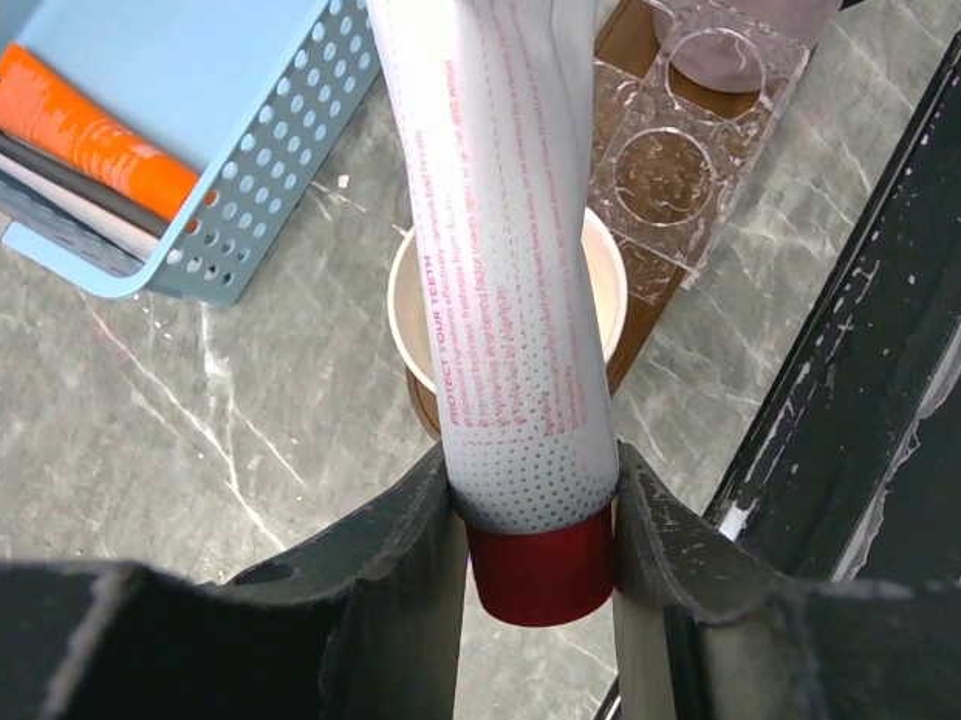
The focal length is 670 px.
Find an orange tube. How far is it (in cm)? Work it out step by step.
Pixel: (81, 133)
Endpoints: (68, 166), (105, 111)
Size in the image = √((105 − 68)² + (166 − 111)²) = 66 px
Actual size ≈ 3.5 cm
Distance from the camera = focal length × actual size / size in the image = 670 × 3.5 / 66 = 35.5 cm
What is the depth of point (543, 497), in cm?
11.0
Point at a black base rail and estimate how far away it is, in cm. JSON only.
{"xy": [909, 356], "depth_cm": 34.6}
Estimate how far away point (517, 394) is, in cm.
10.4
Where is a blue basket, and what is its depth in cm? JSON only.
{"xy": [229, 155], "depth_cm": 28.0}
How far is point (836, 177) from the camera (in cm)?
35.9
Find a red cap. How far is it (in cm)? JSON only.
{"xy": [540, 569], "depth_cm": 11.5}
